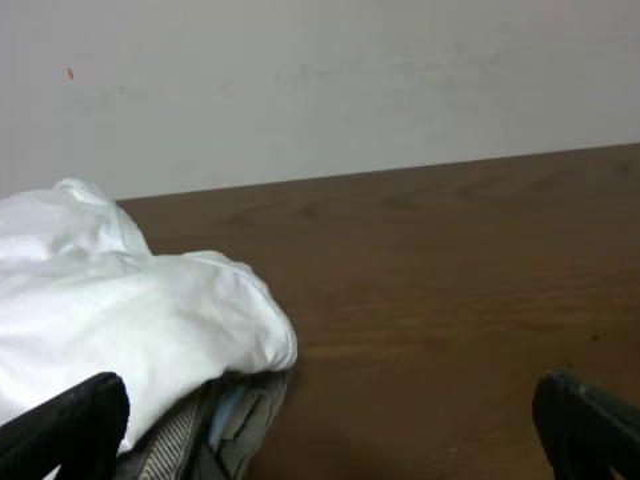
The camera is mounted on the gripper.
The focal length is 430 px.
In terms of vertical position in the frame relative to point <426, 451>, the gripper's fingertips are further up.
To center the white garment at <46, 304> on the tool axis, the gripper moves 15 centimeters to the left and 5 centimeters down.
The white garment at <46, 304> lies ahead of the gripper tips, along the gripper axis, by 11 centimeters.
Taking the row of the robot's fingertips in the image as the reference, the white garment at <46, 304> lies above it.
